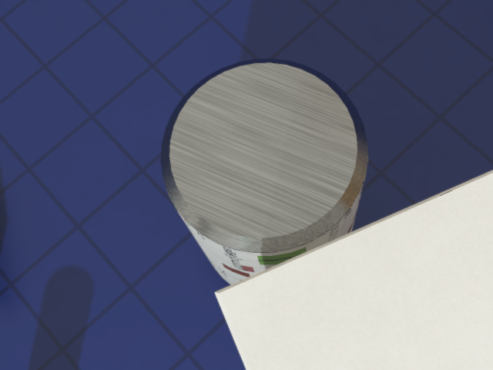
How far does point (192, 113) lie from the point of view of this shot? About 9.4in
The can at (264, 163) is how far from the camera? About 9.1in
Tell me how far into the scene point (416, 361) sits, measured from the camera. About 5.6in
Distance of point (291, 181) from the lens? About 9.0in
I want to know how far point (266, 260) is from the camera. About 9.4in
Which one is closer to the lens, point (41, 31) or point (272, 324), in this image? Point (272, 324)
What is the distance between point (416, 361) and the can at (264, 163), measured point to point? About 4.1in
